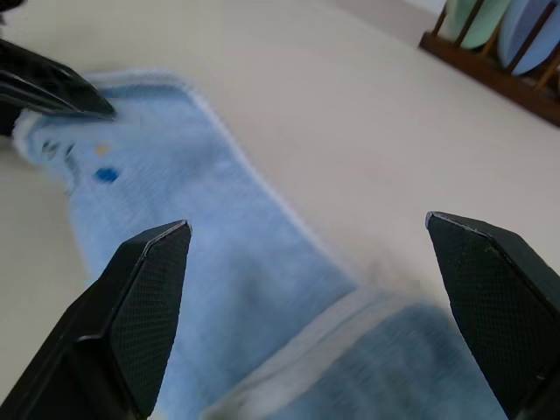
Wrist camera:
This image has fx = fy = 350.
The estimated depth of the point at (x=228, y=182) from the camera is 20.7 centimetres.
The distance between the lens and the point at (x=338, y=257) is 18.5 centimetres.
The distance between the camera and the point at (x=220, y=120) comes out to 25.3 centimetres.
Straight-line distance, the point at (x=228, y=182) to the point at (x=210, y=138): 3.9 centimetres.
